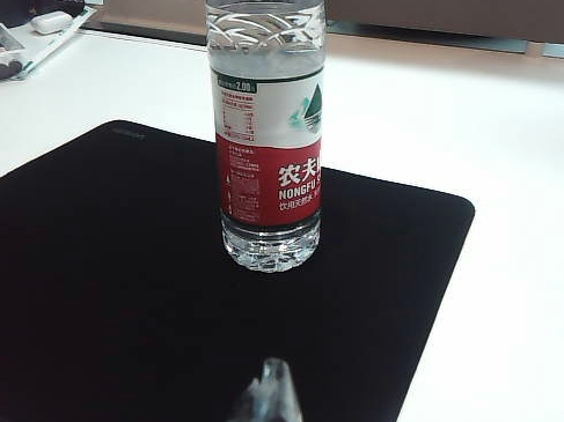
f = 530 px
What's the camera's distance to pixel <121, 5>?
A. 146.7 centimeters
B. 88.0 centimeters
B

Need the closer of pixel <547, 84> and pixel <33, 143> to the camera.
A. pixel <547, 84>
B. pixel <33, 143>
B

Find the distance between pixel <354, 24> and pixel <121, 5>.
A. 367.5 centimeters
B. 173.7 centimeters
C. 38.8 centimeters
D. 82.1 centimeters
C

Is pixel <30, 275> less than 84 centimeters away from where the picture was taken?
A. No
B. Yes
B

What's the distance from my viewpoint to pixel <236, 150>?
A. 6.5 centimeters
B. 29.2 centimeters
C. 13.8 centimeters
B

camera to pixel <354, 24> distance pls
A. 117.7 centimeters
B. 170.8 centimeters
C. 81.1 centimeters
D. 247.9 centimeters
C

How far off is pixel <453, 117> from whoever took this picture?
A. 52.6 centimeters
B. 33.8 centimeters
A

